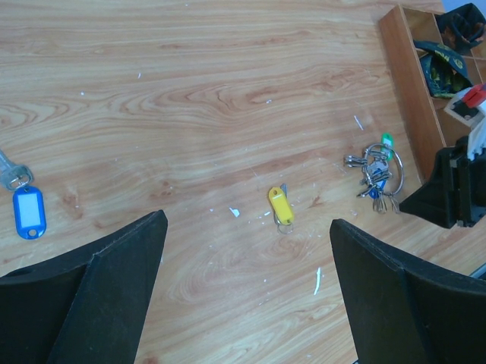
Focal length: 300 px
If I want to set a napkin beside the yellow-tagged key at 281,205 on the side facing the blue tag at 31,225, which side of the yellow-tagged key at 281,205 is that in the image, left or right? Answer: Left.
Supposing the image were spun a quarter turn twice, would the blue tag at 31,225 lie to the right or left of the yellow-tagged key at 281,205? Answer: Right.
